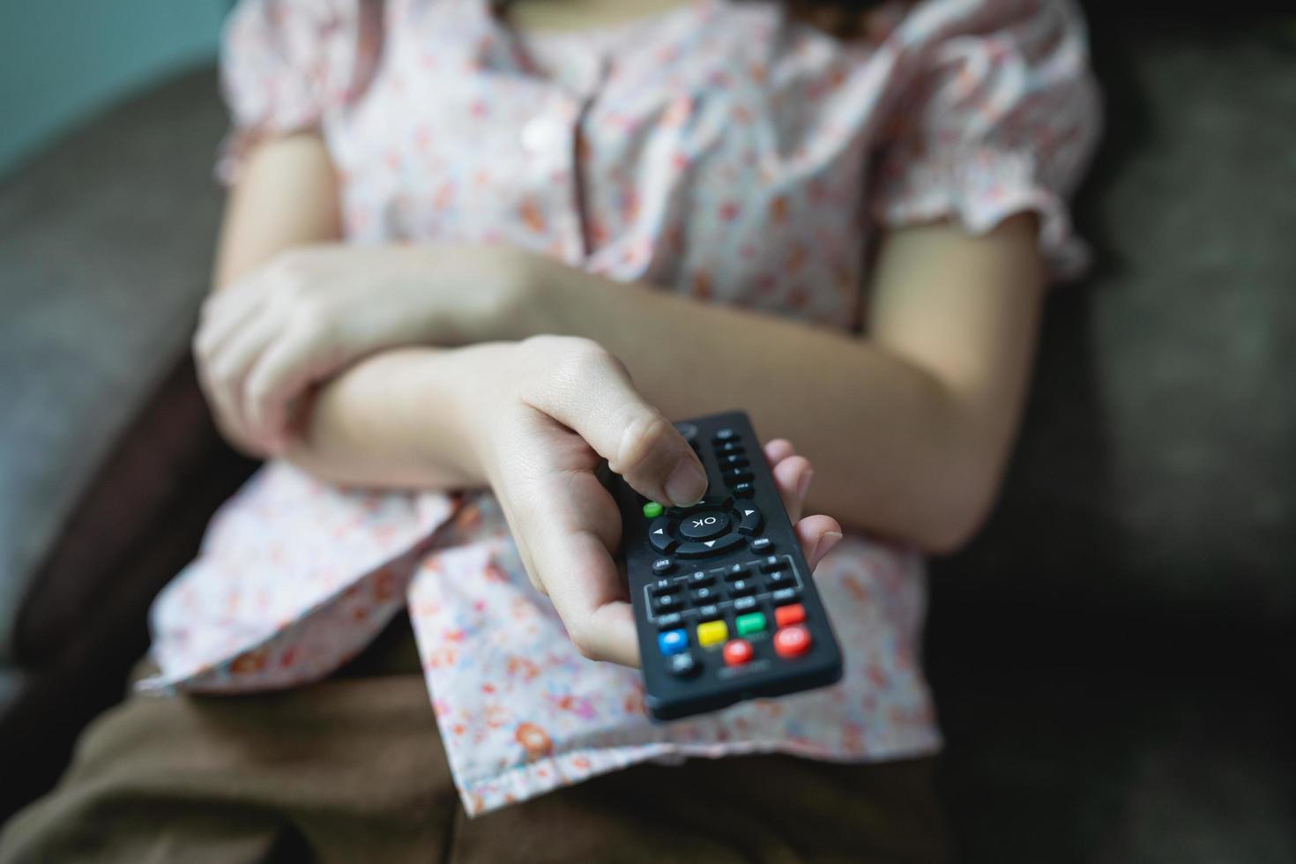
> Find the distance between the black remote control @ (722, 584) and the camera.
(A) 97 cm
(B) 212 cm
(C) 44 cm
C
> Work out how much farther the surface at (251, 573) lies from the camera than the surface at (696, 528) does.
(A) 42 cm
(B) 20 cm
B
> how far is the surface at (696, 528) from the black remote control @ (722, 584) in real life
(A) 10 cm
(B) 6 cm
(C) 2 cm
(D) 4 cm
C
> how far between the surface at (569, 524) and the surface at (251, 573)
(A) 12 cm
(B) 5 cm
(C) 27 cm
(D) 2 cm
C
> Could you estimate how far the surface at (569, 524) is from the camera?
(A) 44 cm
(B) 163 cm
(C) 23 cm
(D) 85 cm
A
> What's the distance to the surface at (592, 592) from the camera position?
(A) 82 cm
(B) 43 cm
B
